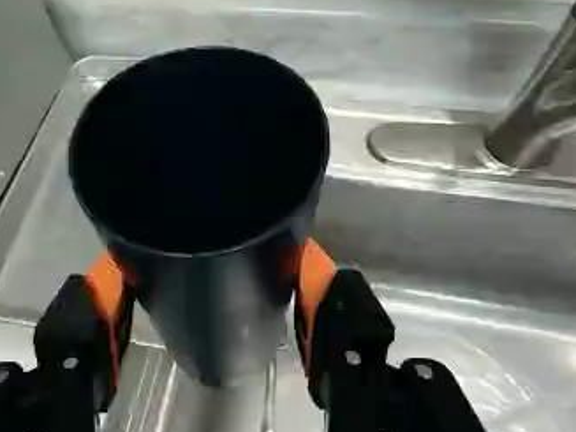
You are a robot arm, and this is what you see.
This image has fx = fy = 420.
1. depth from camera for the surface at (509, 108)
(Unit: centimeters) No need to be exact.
~41cm
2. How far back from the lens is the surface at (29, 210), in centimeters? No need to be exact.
~40cm
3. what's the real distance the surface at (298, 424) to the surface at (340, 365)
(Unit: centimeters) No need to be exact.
~45cm
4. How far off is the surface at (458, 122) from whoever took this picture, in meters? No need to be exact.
~0.47m
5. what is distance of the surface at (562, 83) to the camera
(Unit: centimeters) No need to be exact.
~35cm
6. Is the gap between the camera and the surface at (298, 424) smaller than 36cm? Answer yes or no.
no
